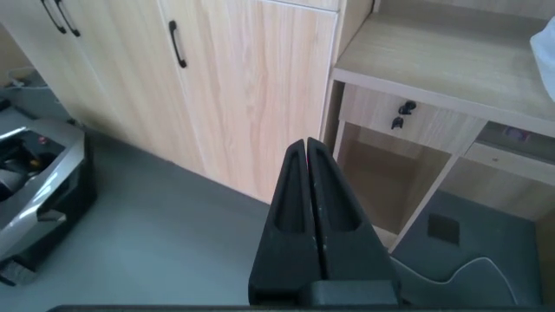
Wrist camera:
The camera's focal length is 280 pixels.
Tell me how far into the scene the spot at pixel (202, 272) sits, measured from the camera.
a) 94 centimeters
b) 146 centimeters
a) 94 centimeters
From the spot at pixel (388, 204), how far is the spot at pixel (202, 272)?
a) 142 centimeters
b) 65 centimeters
b) 65 centimeters
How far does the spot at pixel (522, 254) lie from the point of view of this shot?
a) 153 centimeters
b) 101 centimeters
b) 101 centimeters
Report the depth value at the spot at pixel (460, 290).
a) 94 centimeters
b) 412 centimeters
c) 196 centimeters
a) 94 centimeters
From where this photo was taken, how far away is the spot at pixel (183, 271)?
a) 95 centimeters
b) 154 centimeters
a) 95 centimeters
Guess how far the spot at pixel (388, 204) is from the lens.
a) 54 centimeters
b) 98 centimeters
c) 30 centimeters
b) 98 centimeters
